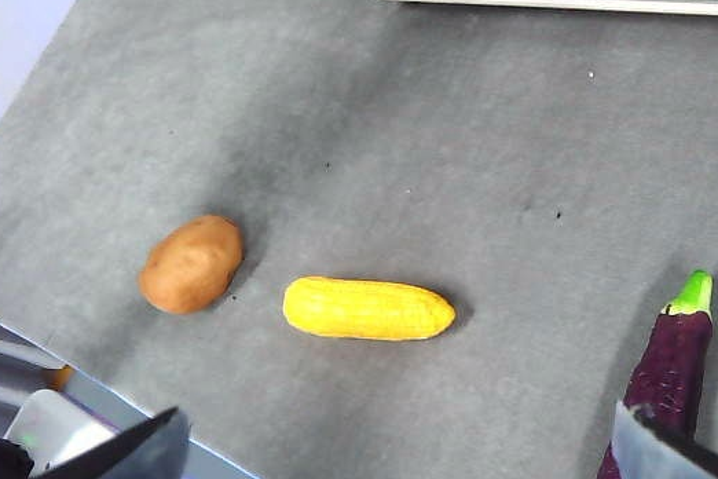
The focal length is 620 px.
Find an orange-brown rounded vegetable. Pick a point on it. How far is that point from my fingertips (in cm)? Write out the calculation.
Where the fingertips would meet: at (409, 421), depth ~ 13.4 cm
Orange-brown rounded vegetable: at (193, 263), depth ~ 49.9 cm
Forward = object depth - fingertip depth = 49.9 - 13.4 = 36.5 cm
Right of the fingertips ~ -17.4 cm
Down from the fingertips ~ -5.7 cm
Distance = sqrt(forward**2 + right**2 + down**2) = sqrt(36.5**2 + (-17.4)**2 + (-5.7)**2) = 40.8 cm
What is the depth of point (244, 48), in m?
0.651
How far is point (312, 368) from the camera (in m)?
0.473
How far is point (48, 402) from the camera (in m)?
0.588
